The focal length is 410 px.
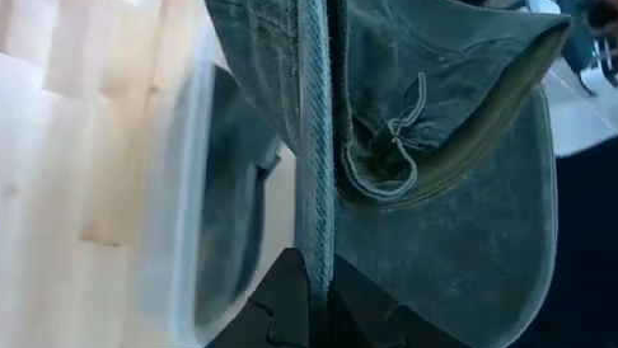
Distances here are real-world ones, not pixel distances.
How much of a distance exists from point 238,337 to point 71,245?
14.88 inches

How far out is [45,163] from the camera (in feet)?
1.20

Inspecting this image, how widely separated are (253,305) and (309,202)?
1.06 inches

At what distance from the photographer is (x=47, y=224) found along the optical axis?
1.178ft

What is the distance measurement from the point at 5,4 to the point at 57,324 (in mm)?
313

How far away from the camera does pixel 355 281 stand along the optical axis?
3.34 inches

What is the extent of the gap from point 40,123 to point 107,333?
209 mm

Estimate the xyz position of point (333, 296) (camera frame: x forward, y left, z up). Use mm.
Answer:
(81, -5, -25)

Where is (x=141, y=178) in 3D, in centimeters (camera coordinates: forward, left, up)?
(43.4, 18.1, -0.5)

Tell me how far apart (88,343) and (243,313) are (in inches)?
14.47

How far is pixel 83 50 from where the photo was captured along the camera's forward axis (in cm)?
43.4

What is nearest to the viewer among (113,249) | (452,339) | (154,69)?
(452,339)

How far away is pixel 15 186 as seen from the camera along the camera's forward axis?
13.60 inches

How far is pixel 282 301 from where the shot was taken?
7.4cm

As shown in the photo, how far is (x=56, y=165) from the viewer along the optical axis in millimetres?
374

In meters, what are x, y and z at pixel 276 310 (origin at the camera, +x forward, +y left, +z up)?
(0.070, 0.006, -0.024)

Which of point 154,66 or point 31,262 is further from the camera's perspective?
point 154,66

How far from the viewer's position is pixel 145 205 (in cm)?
42.8

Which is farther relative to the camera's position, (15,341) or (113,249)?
(113,249)

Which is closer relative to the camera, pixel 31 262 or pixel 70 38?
pixel 31 262

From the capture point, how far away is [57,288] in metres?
0.35

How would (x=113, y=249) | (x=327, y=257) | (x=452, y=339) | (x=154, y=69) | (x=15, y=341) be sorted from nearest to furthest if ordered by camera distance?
(x=452, y=339), (x=327, y=257), (x=15, y=341), (x=113, y=249), (x=154, y=69)

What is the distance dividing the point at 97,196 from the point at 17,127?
93 millimetres
